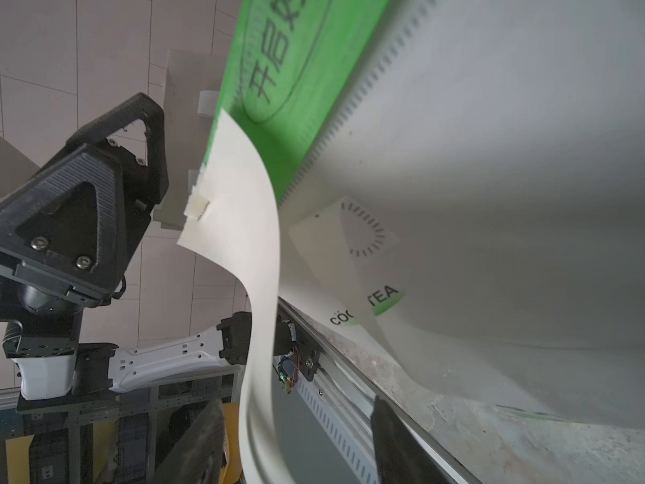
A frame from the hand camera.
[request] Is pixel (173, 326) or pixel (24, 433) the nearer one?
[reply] Pixel (173, 326)
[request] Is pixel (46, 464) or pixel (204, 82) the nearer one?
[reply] Pixel (204, 82)
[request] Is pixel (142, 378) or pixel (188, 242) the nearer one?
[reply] Pixel (188, 242)
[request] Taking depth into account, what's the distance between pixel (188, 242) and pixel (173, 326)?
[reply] 720 millimetres
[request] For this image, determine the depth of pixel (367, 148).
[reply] 76 millimetres
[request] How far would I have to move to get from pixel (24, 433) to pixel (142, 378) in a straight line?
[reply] 1902 millimetres
